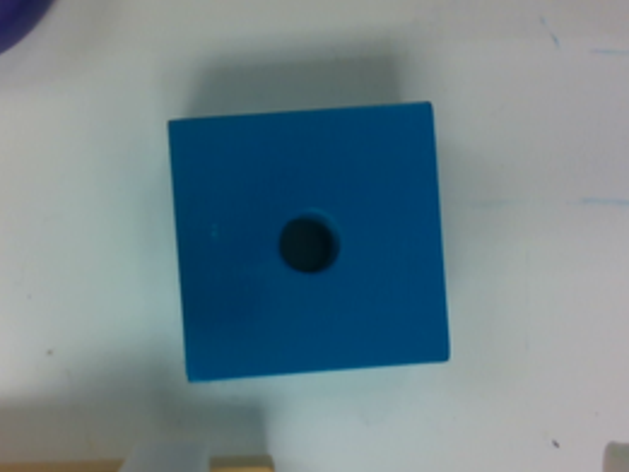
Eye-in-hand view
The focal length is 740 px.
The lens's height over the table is 22.1 cm.
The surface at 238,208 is 2.9 cm above the table.
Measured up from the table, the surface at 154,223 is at 0.0 cm.
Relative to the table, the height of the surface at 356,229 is 2.9 cm.
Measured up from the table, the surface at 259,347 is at 2.9 cm.
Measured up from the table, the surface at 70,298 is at 0.0 cm.
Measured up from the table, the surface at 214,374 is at 2.8 cm.
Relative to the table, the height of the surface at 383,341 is 3.0 cm.
